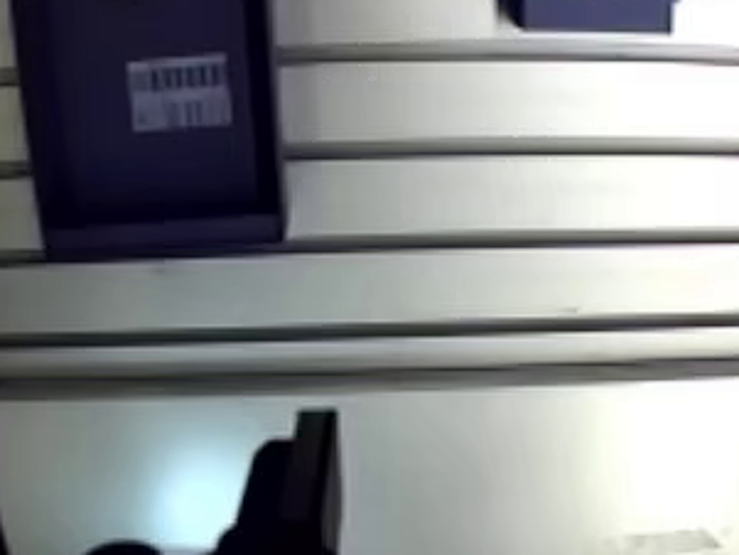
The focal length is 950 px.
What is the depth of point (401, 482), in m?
0.542
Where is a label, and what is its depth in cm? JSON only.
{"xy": [177, 87], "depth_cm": 44.8}
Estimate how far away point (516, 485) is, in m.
0.547
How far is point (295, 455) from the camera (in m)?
0.146
